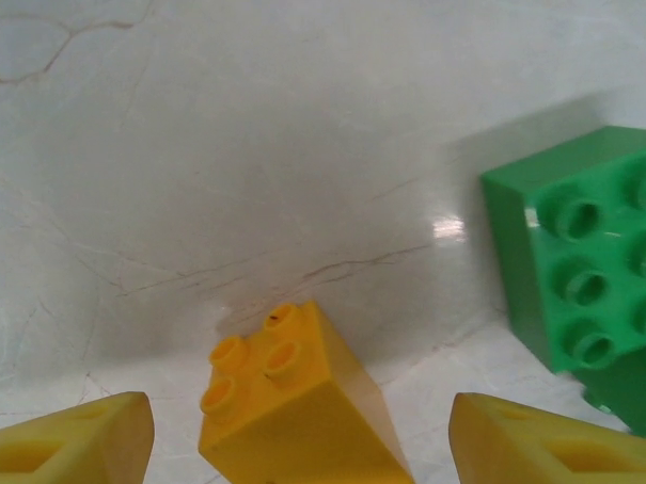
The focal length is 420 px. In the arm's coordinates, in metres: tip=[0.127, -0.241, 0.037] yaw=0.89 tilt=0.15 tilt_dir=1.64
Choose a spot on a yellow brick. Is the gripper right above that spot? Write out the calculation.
Yellow brick: pixel (298, 432)
Spot straight below the gripper: (301, 415)
Error right in the picture: about -0.001 m
Error up in the picture: about 0.004 m
Picture right, in the arm's axes = (cos(yaw), sin(yaw)) = (cos(0.89), sin(0.89)) = (0.629, 0.777)
Picture up, in the arm's axes = (-sin(yaw), cos(yaw)) = (-0.777, 0.629)
Move = error right * picture right + error up * picture up = -0.001 * (0.629, 0.777) + 0.004 * (-0.777, 0.629) = (-0.004, 0.002) m
Goal = tip + move = (0.127, -0.241) + (-0.004, 0.002) = (0.123, -0.239) m
Distance to move = sqrt((-0.004)^2 + 0.002^2) = 0.004 m
Lined up (within 0.02 m)? 0.004 < 0.02, so yes
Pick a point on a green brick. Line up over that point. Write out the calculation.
Green brick: pixel (566, 207)
Spot straight below the gripper: (301, 415)
Error right in the picture: about 0.053 m
Error up in the picture: about 0.046 m
Picture right, in the arm's axes = (cos(yaw), sin(yaw)) = (cos(0.89), sin(0.89)) = (0.629, 0.777)
Picture up, in the arm's axes = (-sin(yaw), cos(yaw)) = (-0.777, 0.629)
Move = error right * picture right + error up * picture up = 0.053 * (0.629, 0.777) + 0.046 * (-0.777, 0.629) = (-0.002, 0.070) m
Goal = tip + move = (0.127, -0.241) + (-0.002, 0.070) = (0.125, -0.171) m
Distance to move = sqrt((-0.002)^2 + 0.070^2) = 0.070 m
Lined up before moving (within 0.02 m)? 0.070 >= 0.02, so no
